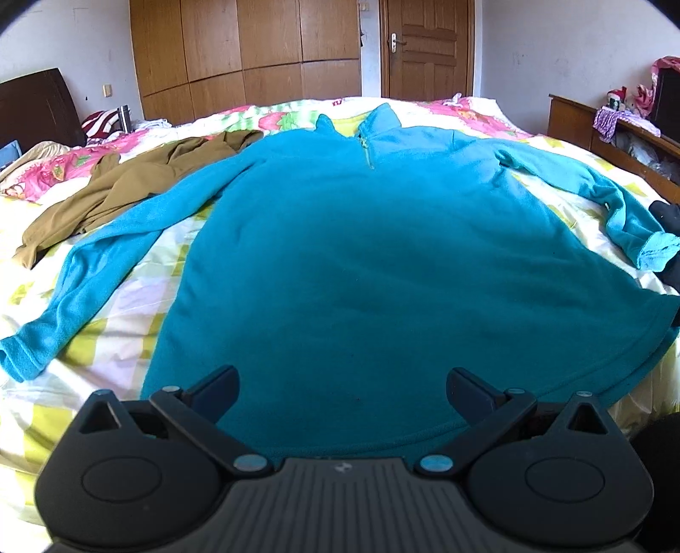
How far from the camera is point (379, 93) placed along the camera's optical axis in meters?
2.41

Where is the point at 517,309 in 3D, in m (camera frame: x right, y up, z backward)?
(0.138, -0.010, -0.224)

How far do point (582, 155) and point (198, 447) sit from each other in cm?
90.2

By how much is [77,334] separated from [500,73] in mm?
3121

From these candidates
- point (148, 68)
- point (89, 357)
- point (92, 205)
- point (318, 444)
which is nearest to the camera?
point (318, 444)

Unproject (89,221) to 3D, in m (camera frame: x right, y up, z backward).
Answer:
(-0.423, 0.125, -0.393)

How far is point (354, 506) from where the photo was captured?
4.8 centimetres

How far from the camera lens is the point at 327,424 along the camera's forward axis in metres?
0.17

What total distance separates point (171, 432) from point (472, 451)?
0.259 ft

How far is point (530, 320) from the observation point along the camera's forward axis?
21.4cm

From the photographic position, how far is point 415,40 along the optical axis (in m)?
2.06

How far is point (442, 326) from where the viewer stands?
220mm

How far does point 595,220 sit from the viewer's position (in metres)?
0.34

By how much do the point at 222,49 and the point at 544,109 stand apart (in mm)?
2334

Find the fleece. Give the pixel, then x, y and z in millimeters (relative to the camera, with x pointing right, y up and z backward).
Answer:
(361,264), at (16, 29, -279)

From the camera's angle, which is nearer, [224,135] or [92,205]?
[92,205]

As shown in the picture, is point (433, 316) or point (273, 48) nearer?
point (433, 316)

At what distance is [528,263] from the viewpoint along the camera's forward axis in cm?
26.7

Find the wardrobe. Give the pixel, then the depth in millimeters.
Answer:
(246, 55), 1662 millimeters
